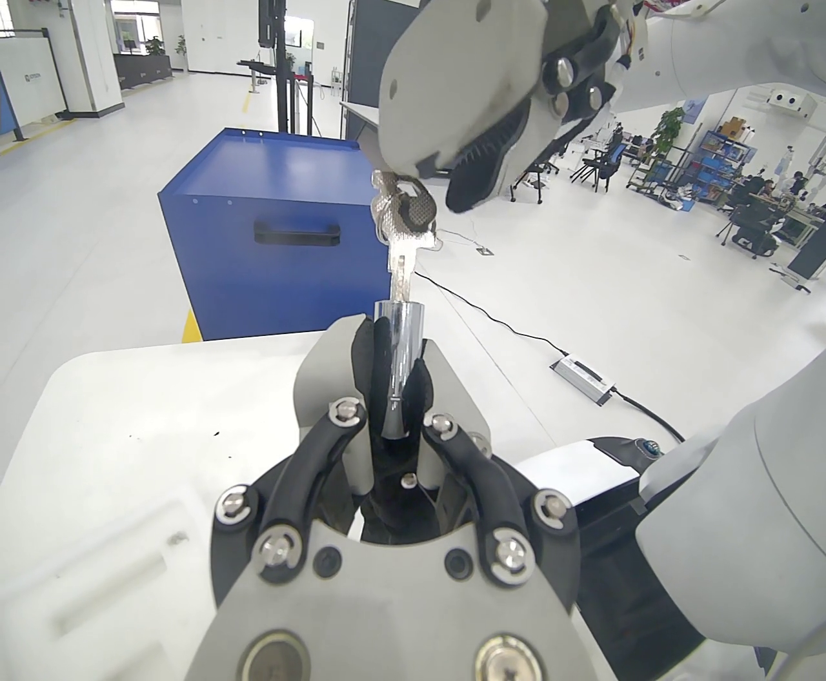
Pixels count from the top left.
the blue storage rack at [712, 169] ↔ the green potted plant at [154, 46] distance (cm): 1015.2
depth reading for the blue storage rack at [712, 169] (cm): 471.0
